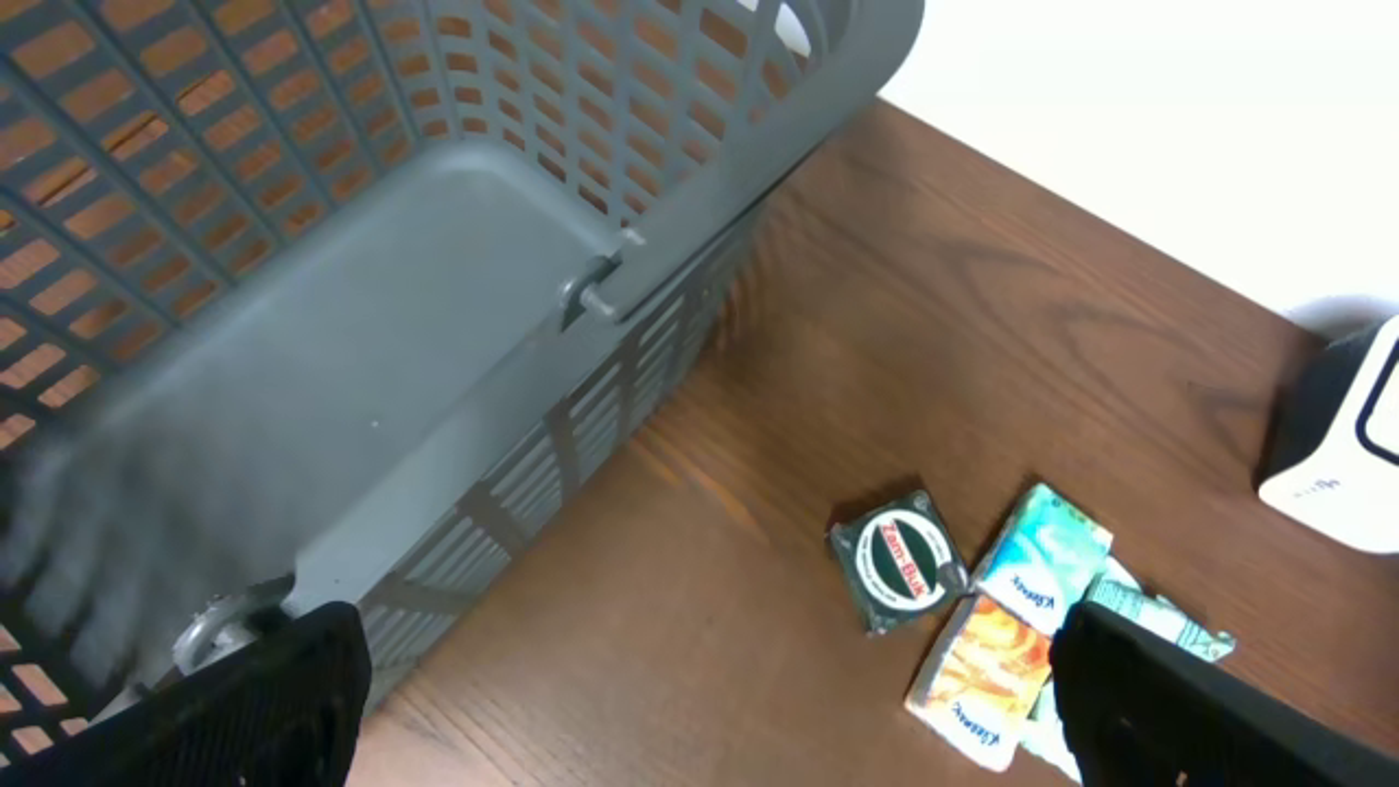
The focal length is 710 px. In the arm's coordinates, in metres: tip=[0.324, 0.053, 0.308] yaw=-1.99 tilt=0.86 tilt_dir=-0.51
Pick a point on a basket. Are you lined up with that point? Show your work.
Basket: pixel (438, 261)
Spot straight below the gripper: (635, 683)
Offset right in the picture ≈ -0.135 m
Offset up in the picture ≈ 0.243 m
Picture right, in the arm's axes = (cos(yaw), sin(yaw)) = (cos(-1.99), sin(-1.99)) = (-0.407, -0.913)
Picture up, in the arm's axes = (-sin(yaw), cos(yaw)) = (0.913, -0.407)
Move = offset right × picture right + offset up × picture up = -0.135 × (-0.407, -0.913) + 0.243 × (0.913, -0.407) = (0.277, 0.024) m
Target = tip + move = (0.324, 0.053) + (0.277, 0.024) = (0.601, 0.077) m
Length of the move = √(0.277² + 0.024²) = 0.278 m
Lined up (within 0.02 m)? 0.278 ≥ 0.02, so no
